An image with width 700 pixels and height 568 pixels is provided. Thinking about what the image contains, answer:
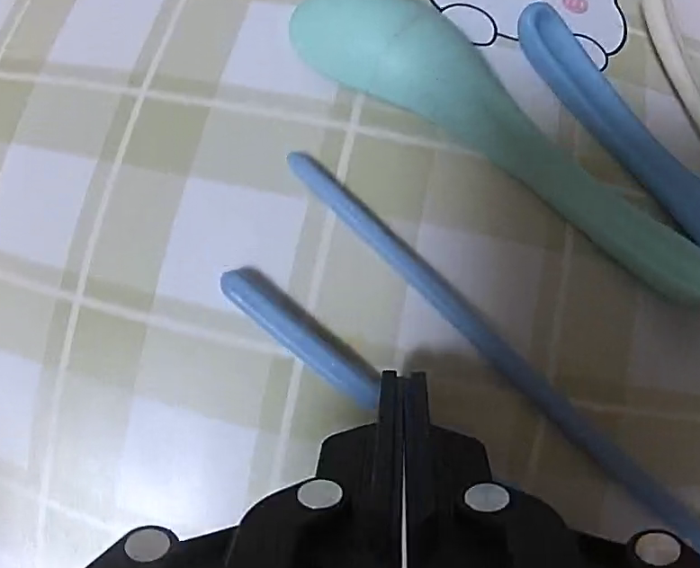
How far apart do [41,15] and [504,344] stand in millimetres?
188

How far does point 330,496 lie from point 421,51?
0.376 ft

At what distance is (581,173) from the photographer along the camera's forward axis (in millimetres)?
142

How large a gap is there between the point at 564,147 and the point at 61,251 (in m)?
0.150

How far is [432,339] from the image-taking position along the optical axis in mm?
142

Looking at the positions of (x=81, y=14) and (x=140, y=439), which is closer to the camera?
(x=140, y=439)

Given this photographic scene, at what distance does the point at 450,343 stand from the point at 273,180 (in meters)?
0.065

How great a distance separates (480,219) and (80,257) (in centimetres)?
11.3

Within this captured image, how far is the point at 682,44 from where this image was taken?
0.152 metres

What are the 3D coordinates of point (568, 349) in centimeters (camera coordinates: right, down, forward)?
(5.9, 1.8, 14.1)

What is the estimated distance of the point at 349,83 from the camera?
5.95 inches

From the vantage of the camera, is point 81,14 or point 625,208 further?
point 81,14

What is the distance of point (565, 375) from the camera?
0.140 m

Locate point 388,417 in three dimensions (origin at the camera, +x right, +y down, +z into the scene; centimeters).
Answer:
(0.7, 2.4, 9.7)

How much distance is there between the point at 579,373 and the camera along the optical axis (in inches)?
5.51

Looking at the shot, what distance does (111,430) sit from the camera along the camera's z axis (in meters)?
0.138

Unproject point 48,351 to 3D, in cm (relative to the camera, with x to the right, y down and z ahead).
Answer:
(-8.6, 2.0, 14.1)

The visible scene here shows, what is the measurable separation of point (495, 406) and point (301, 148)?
87mm

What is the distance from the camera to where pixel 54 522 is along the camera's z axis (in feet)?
0.437

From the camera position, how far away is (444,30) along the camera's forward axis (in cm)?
14.0

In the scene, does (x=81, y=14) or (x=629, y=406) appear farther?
(x=81, y=14)
